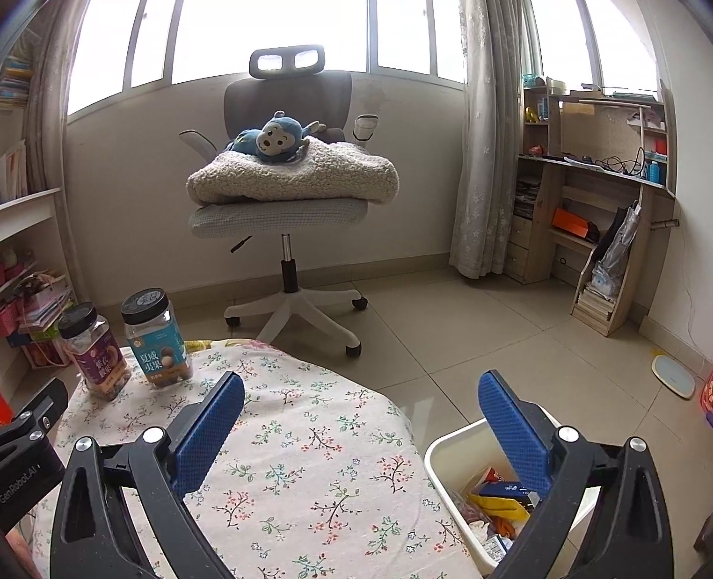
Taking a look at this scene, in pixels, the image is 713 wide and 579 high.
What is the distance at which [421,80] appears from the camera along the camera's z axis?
1181 mm

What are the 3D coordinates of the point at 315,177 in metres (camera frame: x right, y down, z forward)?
(-0.095, -0.258, 0.627)

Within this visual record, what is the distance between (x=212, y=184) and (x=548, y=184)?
1.537m

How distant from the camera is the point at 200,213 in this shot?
2.121 ft

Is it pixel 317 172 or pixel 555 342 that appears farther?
pixel 555 342

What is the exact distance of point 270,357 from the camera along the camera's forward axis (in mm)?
531

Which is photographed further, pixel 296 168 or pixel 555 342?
pixel 555 342

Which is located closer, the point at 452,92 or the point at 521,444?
the point at 521,444

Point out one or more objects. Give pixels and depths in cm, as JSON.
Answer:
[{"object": "blue plush monkey", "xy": [273, 138], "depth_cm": 63.3}, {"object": "grey office chair", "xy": [287, 199], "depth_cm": 65.5}, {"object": "white trash bin", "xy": [449, 449], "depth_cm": 34.3}, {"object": "wooden desk shelf", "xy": [596, 194], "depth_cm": 106.5}]

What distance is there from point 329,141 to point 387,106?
0.536m

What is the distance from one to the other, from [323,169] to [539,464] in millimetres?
671

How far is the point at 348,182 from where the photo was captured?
647mm

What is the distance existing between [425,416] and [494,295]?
33.65 inches

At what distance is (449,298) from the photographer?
4.229ft

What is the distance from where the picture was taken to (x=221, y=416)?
3.42 inches

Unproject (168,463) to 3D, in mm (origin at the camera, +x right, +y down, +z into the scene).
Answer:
(-54, 49, 58)

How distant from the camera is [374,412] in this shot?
39.8 cm

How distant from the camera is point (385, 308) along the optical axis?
4.016 feet
